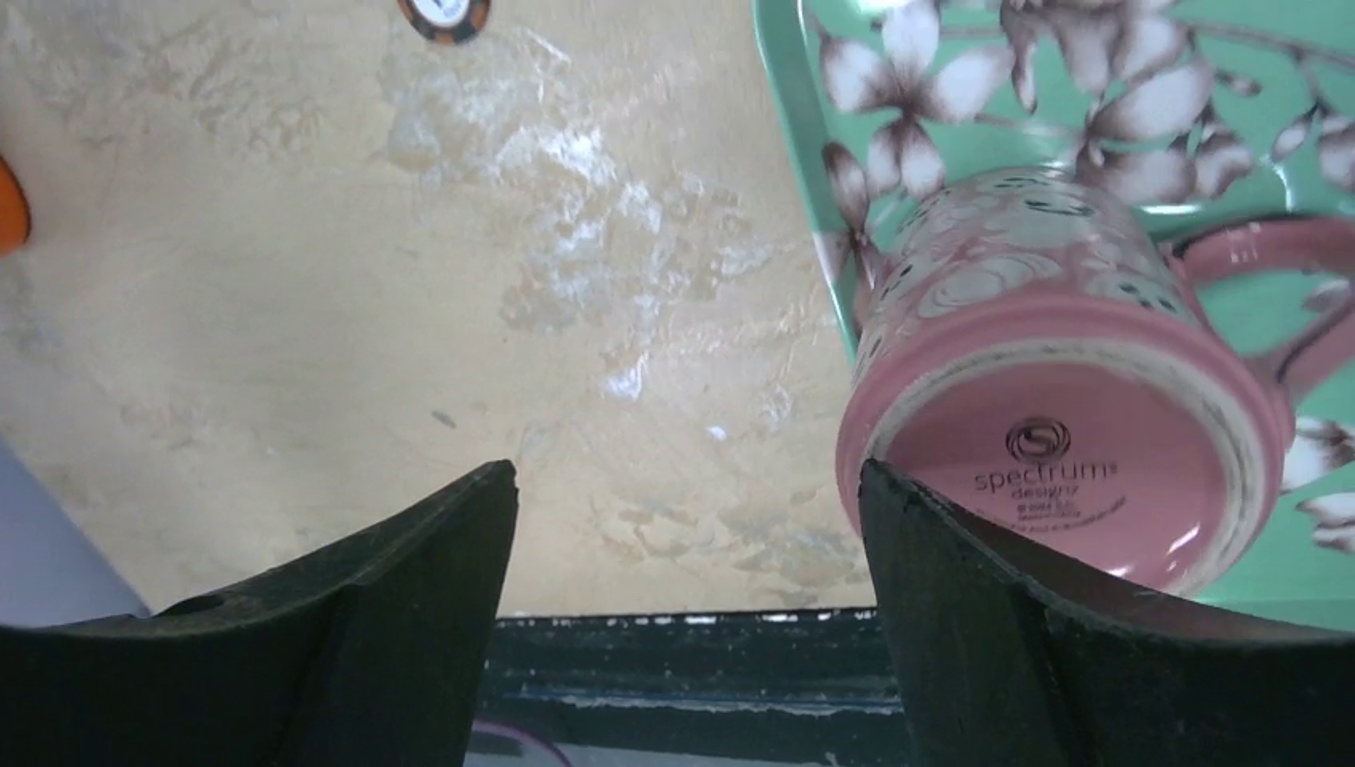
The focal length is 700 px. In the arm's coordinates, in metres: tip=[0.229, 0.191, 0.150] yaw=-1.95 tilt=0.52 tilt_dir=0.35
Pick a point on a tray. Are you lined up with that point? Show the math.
Tray: at (1178, 96)
Going straight down, the gripper lands at: (815, 315)
Offset right in the picture ≈ 0.101 m
Offset up in the picture ≈ 0.080 m
Picture right, in the arm's axes = (cos(yaw), sin(yaw)) = (cos(-1.95), sin(-1.95)) = (-0.370, -0.929)
Picture up, in the arm's axes = (-sin(yaw), cos(yaw)) = (0.929, -0.370)
Move = offset right × picture right + offset up × picture up = 0.101 × (-0.370, -0.929) + 0.080 × (0.929, -0.370) = (0.037, -0.123) m
New position = tip + move = (0.229, 0.191) + (0.037, -0.123) = (0.266, 0.068) m
Length of the move = √(0.037² + (-0.123)²) = 0.128 m
Lined up (within 0.02 m)? 0.128 ≥ 0.02, so no
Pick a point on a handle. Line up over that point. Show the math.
Handle: at (1296, 243)
Going straight down, the gripper lands at: (815, 315)
Offset right in the picture ≈ 0.143 m
Offset up in the picture ≈ 0.041 m
Picture right, in the arm's axes = (cos(yaw), sin(yaw)) = (cos(-1.95), sin(-1.95)) = (-0.370, -0.929)
Picture up, in the arm's axes = (-sin(yaw), cos(yaw)) = (0.929, -0.370)
Move = offset right × picture right + offset up × picture up = 0.143 × (-0.370, -0.929) + 0.041 × (0.929, -0.370) = (-0.015, -0.148) m
New position = tip + move = (0.229, 0.191) + (-0.015, -0.148) = (0.214, 0.043) m
Length of the move = √((-0.015)² + (-0.148)²) = 0.149 m
Lined up before the move (within 0.02 m)? 0.149 ≥ 0.02, so no
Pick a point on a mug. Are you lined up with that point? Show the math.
Mug: at (1056, 395)
Going straight down, the gripper lands at: (815, 315)
Offset right in the picture ≈ 0.069 m
Offset up in the picture ≈ 0.031 m (as if seen from straight overhead; perspective puts the point's pixel below the landing spot)
Picture right, in the arm's axes = (cos(yaw), sin(yaw)) = (cos(-1.95), sin(-1.95)) = (-0.370, -0.929)
Picture up, in the arm's axes = (-sin(yaw), cos(yaw)) = (0.929, -0.370)
Move = offset right × picture right + offset up × picture up = 0.069 × (-0.370, -0.929) + 0.031 × (0.929, -0.370) = (0.003, -0.076) m
New position = tip + move = (0.229, 0.191) + (0.003, -0.076) = (0.232, 0.115) m
Length of the move = √(0.003² + (-0.076)²) = 0.076 m
Lined up (within 0.02 m)? 0.076 ≥ 0.02, so no
